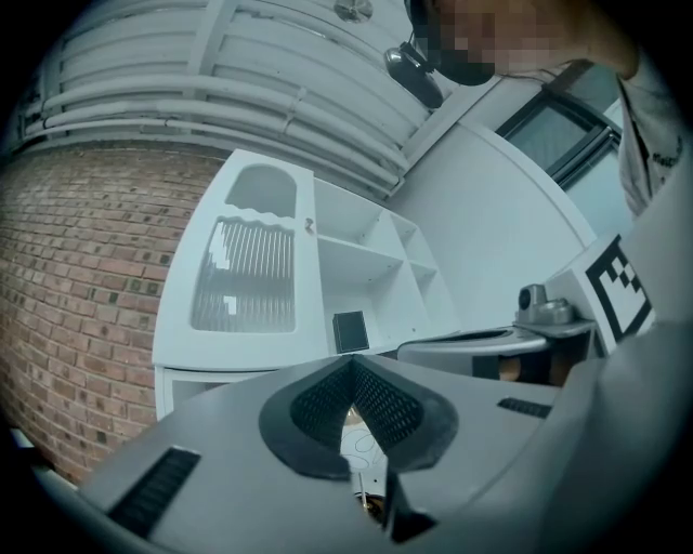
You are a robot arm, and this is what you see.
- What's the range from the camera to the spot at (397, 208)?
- 149.8 cm.
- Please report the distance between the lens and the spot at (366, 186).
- 138.2 cm.
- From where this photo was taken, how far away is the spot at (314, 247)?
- 39.1 cm.
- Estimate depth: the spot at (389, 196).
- 153.2 cm.
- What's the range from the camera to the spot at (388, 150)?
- 100.4 cm.
